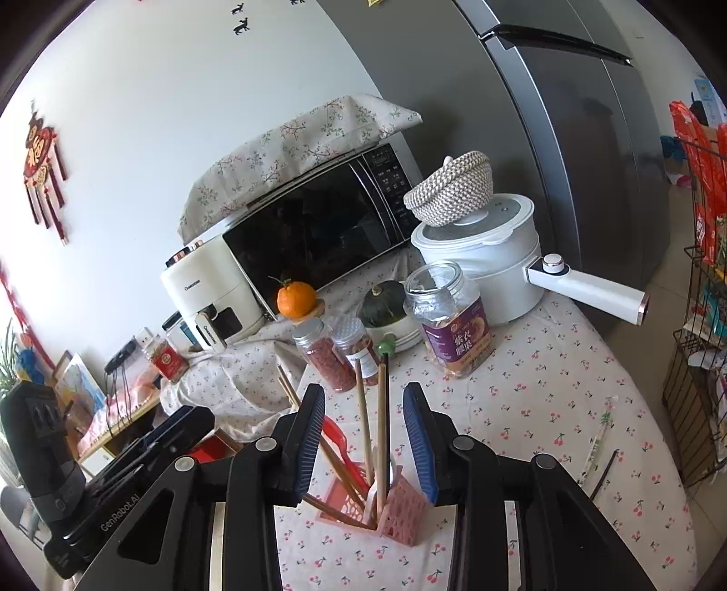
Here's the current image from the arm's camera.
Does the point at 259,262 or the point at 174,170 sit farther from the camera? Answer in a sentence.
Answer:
The point at 174,170, it's more distant.
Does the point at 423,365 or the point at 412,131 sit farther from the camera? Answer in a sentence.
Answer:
The point at 412,131, it's more distant.
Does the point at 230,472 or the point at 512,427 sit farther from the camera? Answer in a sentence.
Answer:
The point at 512,427, it's more distant.
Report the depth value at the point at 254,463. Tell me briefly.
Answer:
2.7 in from the camera.
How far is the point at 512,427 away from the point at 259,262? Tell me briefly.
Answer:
approx 23.1 in
